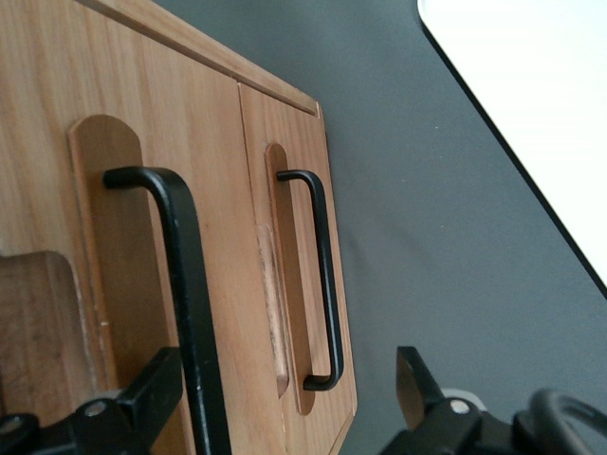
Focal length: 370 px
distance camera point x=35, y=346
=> 11.3 centimeters
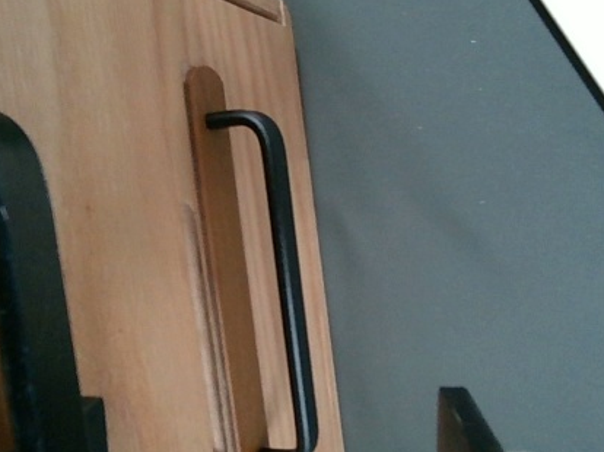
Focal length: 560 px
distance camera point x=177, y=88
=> 23.2 centimeters
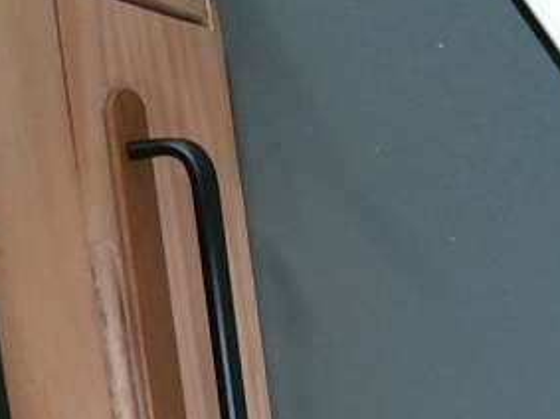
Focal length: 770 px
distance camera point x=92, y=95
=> 27.9 centimeters
